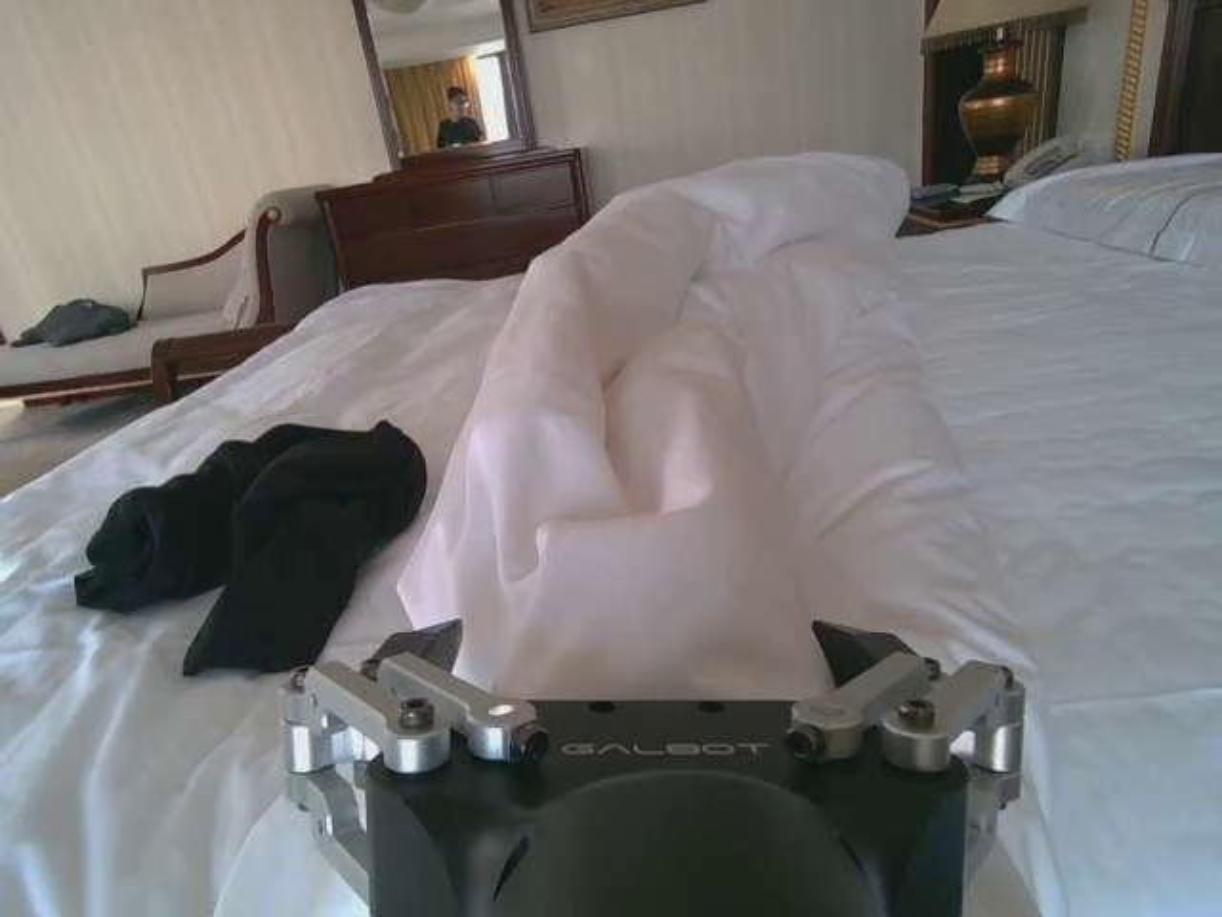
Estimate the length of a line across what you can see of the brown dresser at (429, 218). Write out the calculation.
True span ≈ 112.9 cm
Opposite edges: (329, 225), (588, 207)
Span in pixels = √((588 − 329)² + (225 − 207)²) = 260 px
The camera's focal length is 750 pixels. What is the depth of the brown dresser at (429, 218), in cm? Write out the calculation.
Distance from the camera = focal length × true span / span in pixels = 750 × 112.9 / 260 = 325.7 cm
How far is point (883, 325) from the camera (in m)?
0.68
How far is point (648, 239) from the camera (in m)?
0.46
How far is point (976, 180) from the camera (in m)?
2.28
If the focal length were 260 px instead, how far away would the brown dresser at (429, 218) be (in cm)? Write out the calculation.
Distance from the camera = focal length × true span / span in pixels = 260 × 112.9 / 260 = 112.9 cm
